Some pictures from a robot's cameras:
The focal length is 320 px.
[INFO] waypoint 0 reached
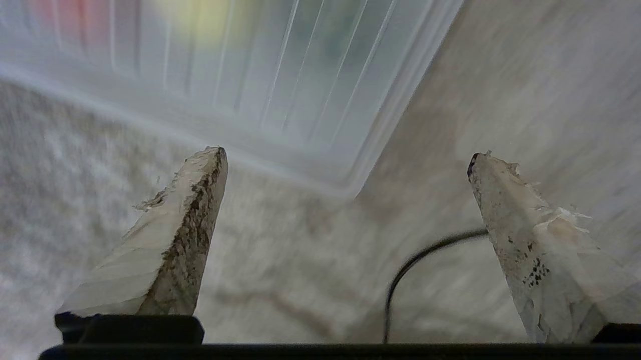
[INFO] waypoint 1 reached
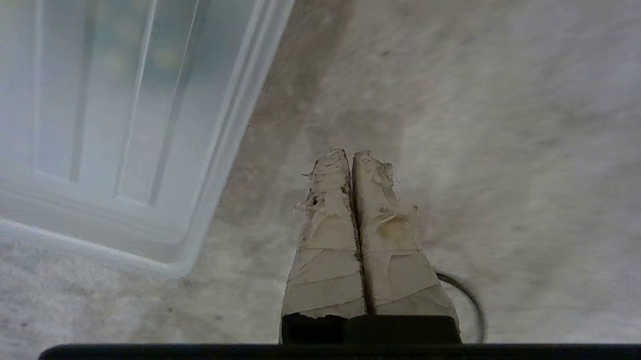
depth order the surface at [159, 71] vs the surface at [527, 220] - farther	The surface at [527, 220]
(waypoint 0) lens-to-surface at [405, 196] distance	0.330 m
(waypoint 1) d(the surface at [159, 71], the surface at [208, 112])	0.037 m
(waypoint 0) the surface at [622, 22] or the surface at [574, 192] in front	The surface at [622, 22]
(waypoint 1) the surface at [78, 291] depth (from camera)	0.277 m
